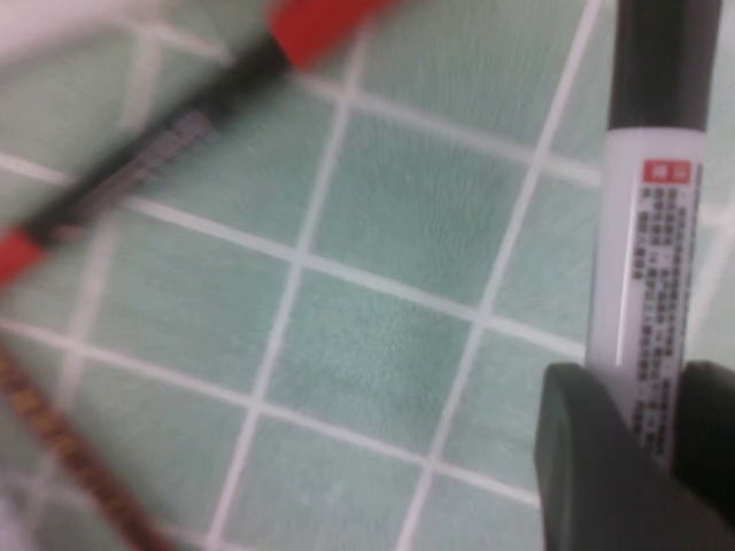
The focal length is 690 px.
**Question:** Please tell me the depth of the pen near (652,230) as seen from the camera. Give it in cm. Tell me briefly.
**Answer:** Looking through the camera, the pen near (652,230) is about 10.1 centimetres away.

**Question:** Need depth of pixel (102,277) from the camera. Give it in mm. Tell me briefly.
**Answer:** The distance between the lens and pixel (102,277) is 197 millimetres.

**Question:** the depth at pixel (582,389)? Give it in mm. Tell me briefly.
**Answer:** Seen from the camera, pixel (582,389) lies at a depth of 101 millimetres.

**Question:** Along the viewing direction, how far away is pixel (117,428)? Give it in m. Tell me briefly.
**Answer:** Relative to the camera, pixel (117,428) sits at a depth of 0.201 metres.

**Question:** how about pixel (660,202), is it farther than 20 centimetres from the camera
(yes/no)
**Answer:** no

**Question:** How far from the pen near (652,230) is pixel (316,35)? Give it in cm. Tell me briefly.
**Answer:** As the crow flies, pixel (316,35) to the pen near (652,230) is 11.5 centimetres.

